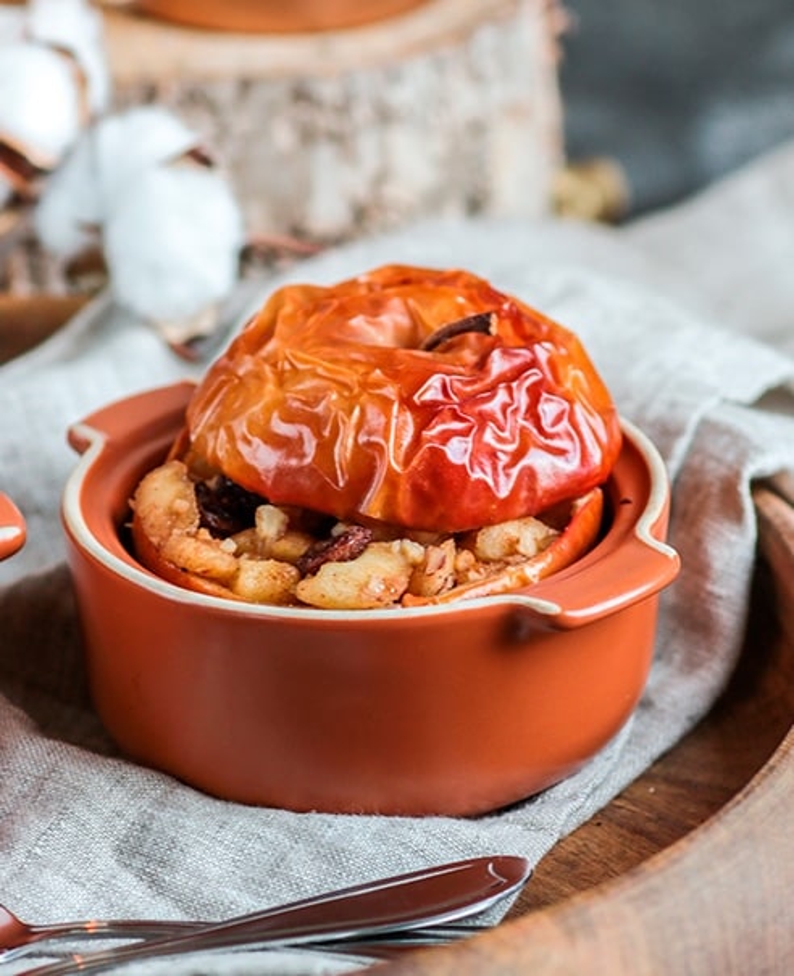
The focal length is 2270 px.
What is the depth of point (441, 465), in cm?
38.8
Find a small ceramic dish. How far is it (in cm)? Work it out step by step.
Position in the image: (359, 665)
Edges: (87, 631), (644, 679)
Size in pixels = sqrt((644 - 87)^2 + (679 - 631)^2) = 559 px
Actual size: about 9.6 cm
Depth = focal length * actual size / size in pixels = 2270 * 9.6 / 559 = 39.0 cm
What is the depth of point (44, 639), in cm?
44.8
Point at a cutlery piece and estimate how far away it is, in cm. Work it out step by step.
Position in the image: (334, 913)
Edges: (29, 971), (528, 875)
Size in pixels = sqrt((528 - 29)^2 + (971 - 875)^2) = 508 px
Actual size: about 8.1 cm
Depth = focal length * actual size / size in pixels = 2270 * 8.1 / 508 = 36.2 cm
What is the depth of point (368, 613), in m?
0.38
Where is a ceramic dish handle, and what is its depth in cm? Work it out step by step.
Position in the image: (612, 583)
Edges: (544, 615), (675, 552)
Size in pixels = sqrt((675 - 544)^2 + (615 - 552)^2) = 145 px
Actual size: about 2.4 cm
Depth = focal length * actual size / size in pixels = 2270 * 2.4 / 145 = 37.6 cm
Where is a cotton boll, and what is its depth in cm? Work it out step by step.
Position in the image: (173, 244)
Edges: (157, 323), (189, 165)
Size in pixels = sqrt((189 - 157)^2 + (323 - 165)^2) = 161 px
Actual size: about 3.7 cm
Depth = focal length * actual size / size in pixels = 2270 * 3.7 / 161 = 52.2 cm
